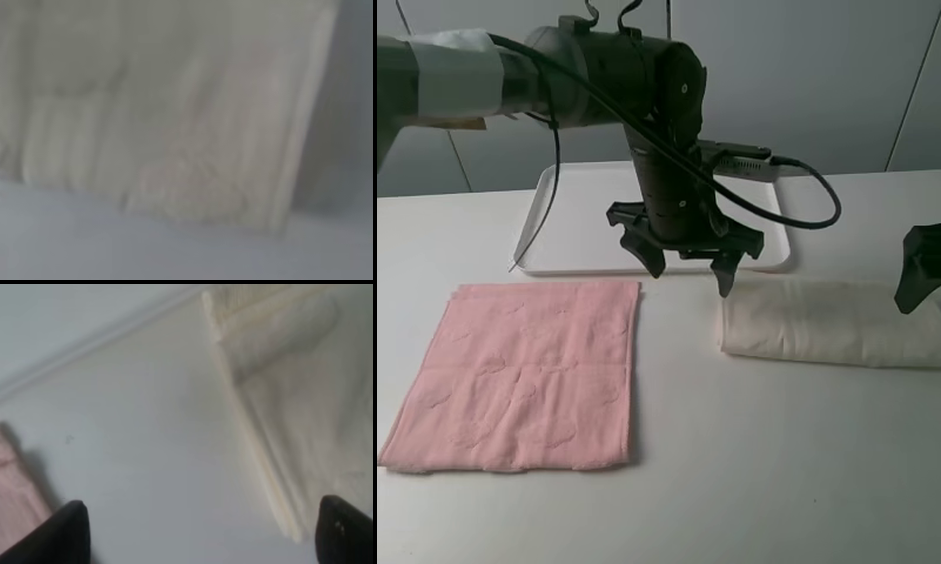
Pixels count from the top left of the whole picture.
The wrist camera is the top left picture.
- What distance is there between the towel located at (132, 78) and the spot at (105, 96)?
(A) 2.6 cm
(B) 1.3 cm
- B
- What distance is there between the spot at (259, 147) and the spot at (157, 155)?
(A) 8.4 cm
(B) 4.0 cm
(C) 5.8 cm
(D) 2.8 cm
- B
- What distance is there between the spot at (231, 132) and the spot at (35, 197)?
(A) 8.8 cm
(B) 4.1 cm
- A
